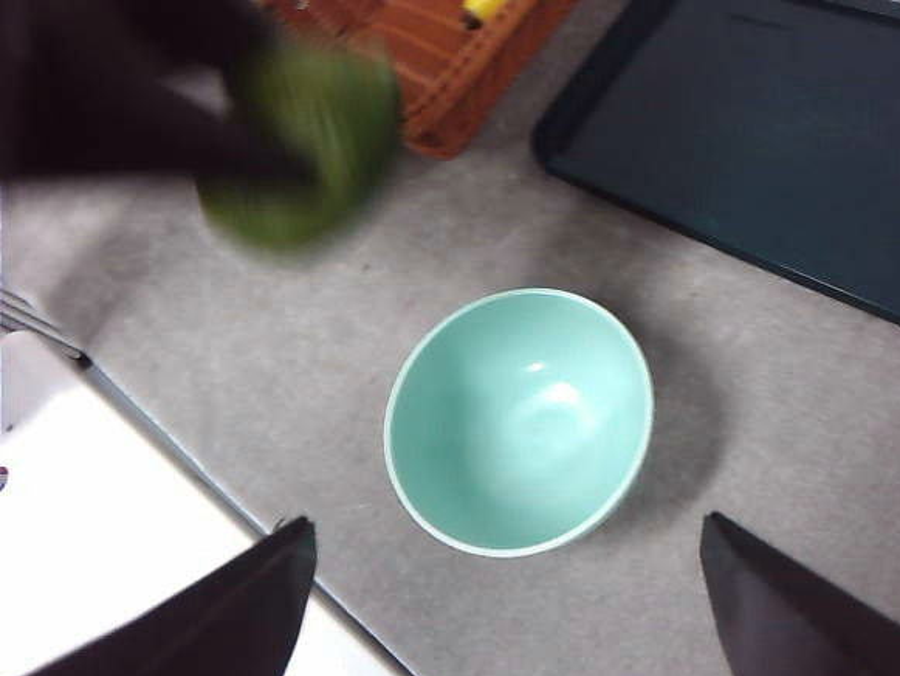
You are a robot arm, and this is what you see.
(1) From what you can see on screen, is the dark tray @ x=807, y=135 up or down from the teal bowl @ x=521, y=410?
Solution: up
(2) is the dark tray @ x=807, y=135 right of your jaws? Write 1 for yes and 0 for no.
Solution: 1
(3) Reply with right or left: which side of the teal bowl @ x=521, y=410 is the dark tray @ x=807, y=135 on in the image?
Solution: right
